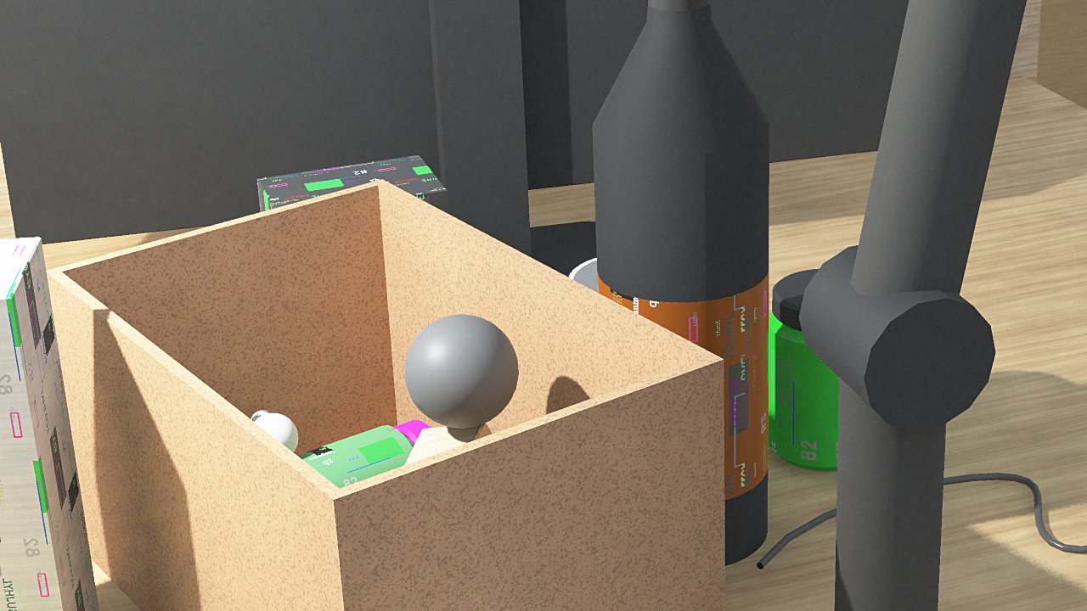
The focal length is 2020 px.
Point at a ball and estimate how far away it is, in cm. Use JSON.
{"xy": [461, 371], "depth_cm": 95.2}
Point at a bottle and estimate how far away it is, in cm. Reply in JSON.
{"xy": [694, 226], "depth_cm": 98.0}
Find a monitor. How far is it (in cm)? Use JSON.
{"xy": [378, 89], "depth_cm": 132.6}
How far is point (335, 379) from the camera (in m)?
1.148
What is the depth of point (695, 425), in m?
0.906
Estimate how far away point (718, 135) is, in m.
0.968
